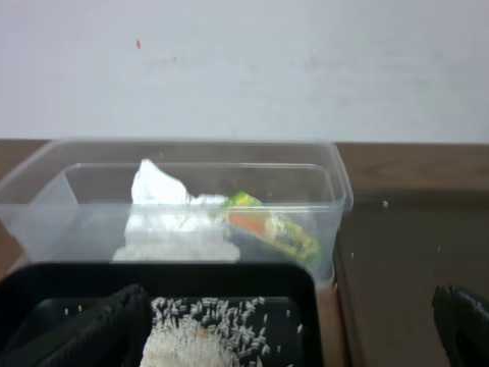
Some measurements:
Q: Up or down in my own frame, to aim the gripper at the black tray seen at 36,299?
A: down
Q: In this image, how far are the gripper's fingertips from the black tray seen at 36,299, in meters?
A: 0.324 m
